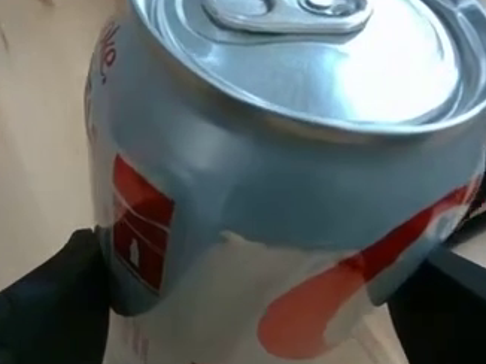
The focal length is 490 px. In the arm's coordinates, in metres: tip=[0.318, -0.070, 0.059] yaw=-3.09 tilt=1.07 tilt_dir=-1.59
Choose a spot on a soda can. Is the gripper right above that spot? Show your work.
Soda can: pixel (300, 63)
Going straight down, the gripper lands at: (263, 256)
Gap right in the image ≈ -0.006 m, ignoring height (the point only appears right of the landing spot because of the viewpoint)
Gap up in the image ≈ -0.005 m, ignoring height (the point only appears above the landing spot because of the viewpoint)
Image right, in the arm's axes = (cos(yaw), sin(yaw)) = (cos(-3.09), sin(-3.09)) = (-0.999, -0.052)
Image up, in the arm's axes = (-sin(yaw), cos(yaw)) = (0.052, -0.999)
Move = gap right × image right + gap up × image up = -0.006 × (-0.999, -0.052) + (-0.005) × (0.052, -0.999) = (0.006, 0.005) m
Target = tip + move = (0.318, -0.070) + (0.006, 0.005) = (0.324, -0.065) m
Length of the move = √(0.006² + 0.005²) = 0.008 m
Lined up (within 0.02 m)? 0.008 < 0.02, so yes
